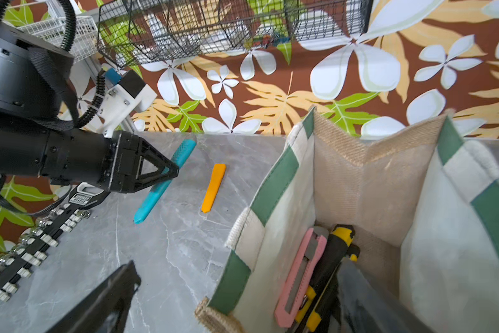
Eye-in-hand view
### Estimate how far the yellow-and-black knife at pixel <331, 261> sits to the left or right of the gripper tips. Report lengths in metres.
Right by 0.147 m

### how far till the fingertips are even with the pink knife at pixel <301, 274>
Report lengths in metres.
0.144 m

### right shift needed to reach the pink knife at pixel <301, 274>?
Yes

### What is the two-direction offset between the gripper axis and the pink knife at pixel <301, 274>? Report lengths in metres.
Right by 0.099 m, down by 0.196 m

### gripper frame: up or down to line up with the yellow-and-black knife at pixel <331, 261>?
Down

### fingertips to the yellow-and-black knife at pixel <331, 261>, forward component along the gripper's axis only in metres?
0.160 m

